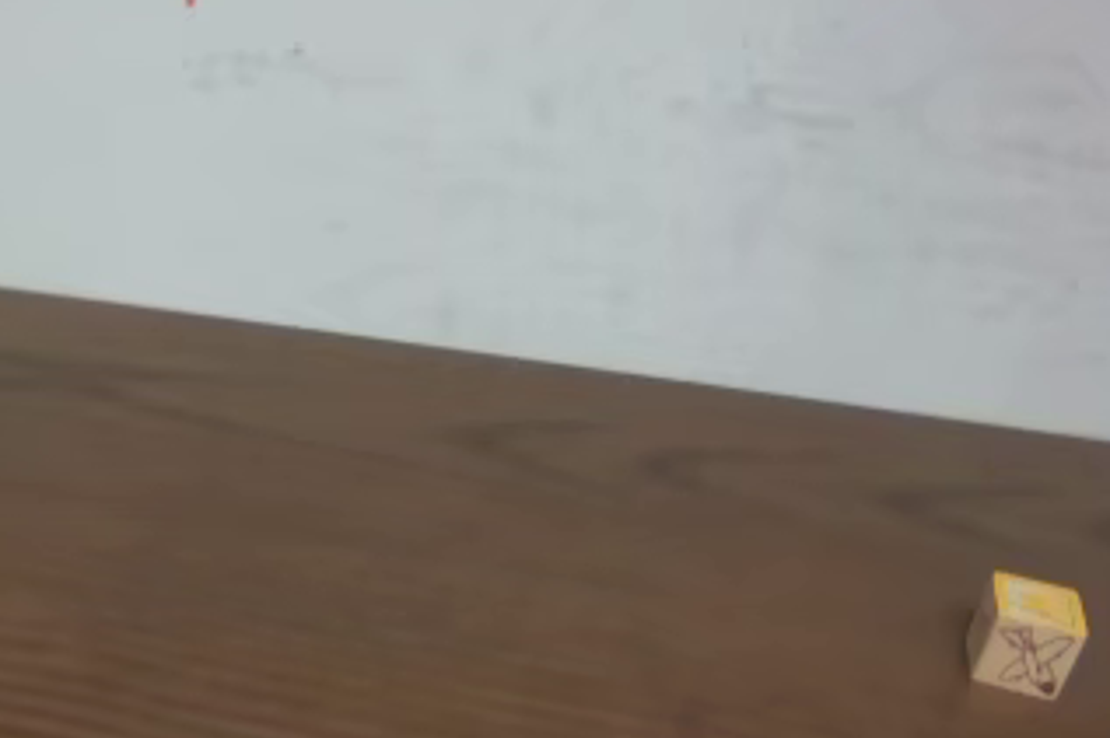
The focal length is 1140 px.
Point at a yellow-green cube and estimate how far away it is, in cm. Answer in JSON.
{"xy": [1027, 631], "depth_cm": 39.5}
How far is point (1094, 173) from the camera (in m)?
0.536
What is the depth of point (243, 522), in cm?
45.9
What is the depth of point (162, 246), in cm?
62.2
